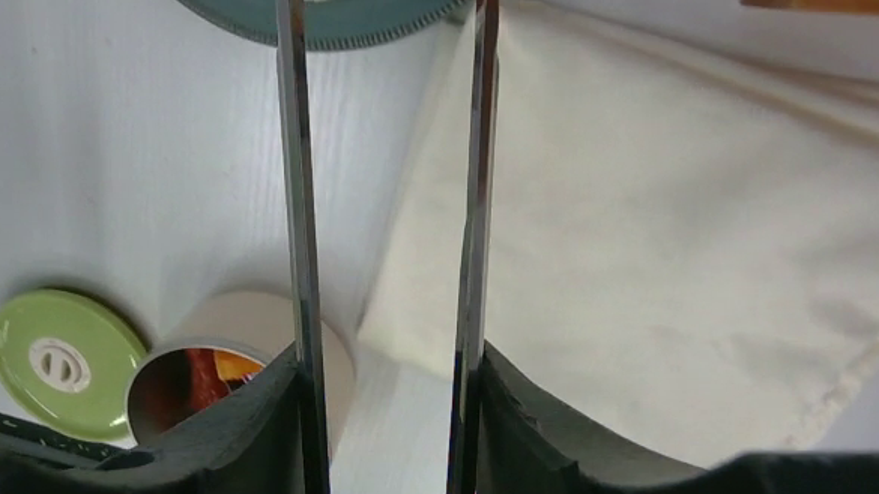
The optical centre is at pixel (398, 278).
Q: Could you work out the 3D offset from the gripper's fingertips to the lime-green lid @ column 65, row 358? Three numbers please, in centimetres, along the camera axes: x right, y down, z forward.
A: (-21.3, 3.5, 22.6)
